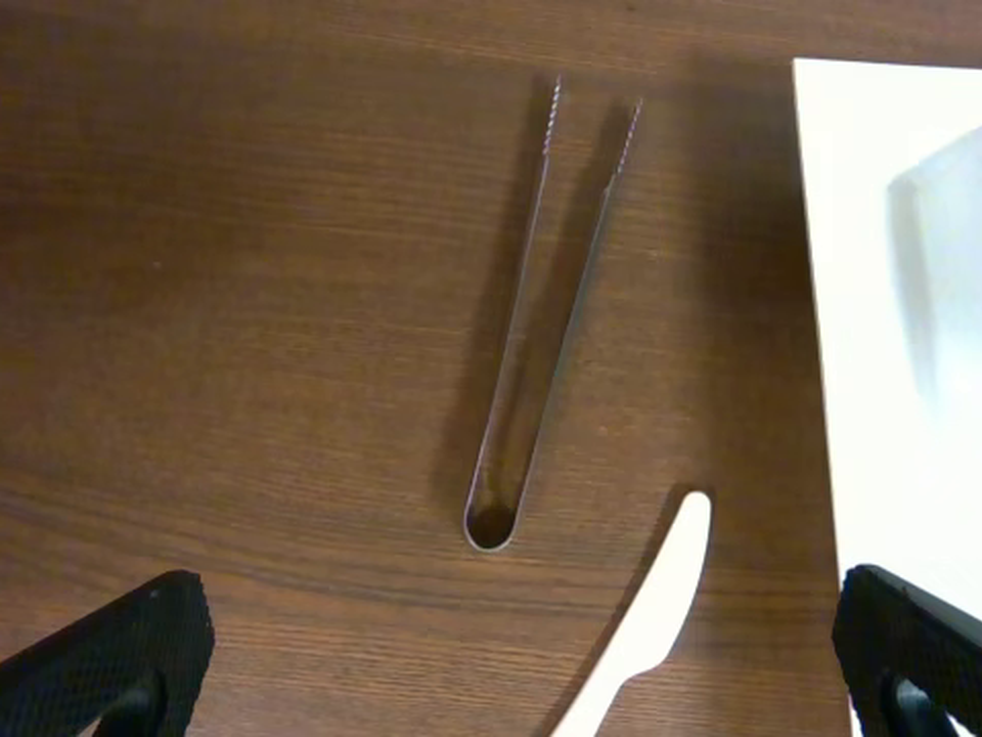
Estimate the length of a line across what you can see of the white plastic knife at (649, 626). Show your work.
Real size ≈ 2.4 cm
Endpoints: (624, 612), (675, 641)
Size in the image = √((675 - 624)² + (641 - 612)²) = 59 px
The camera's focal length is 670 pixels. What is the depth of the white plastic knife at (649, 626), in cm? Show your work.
Depth = focal length · real size / size in the image = 670 · 2.4 / 59 = 27.3 cm
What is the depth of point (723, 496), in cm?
29.1
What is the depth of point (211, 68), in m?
0.339
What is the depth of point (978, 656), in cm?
6.8
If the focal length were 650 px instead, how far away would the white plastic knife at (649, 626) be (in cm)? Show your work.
Depth = focal length · real size / size in the image = 650 · 2.4 / 59 = 26.4 cm
